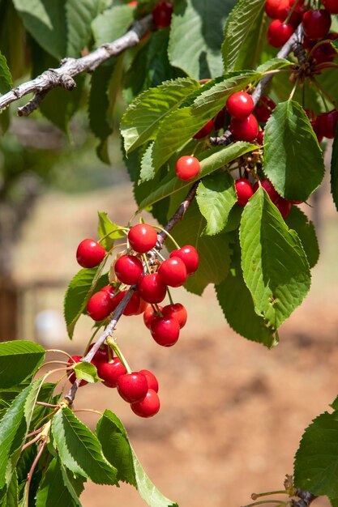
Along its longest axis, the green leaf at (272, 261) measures 94 mm.
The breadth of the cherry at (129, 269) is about 21 mm.
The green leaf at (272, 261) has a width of 46 mm.
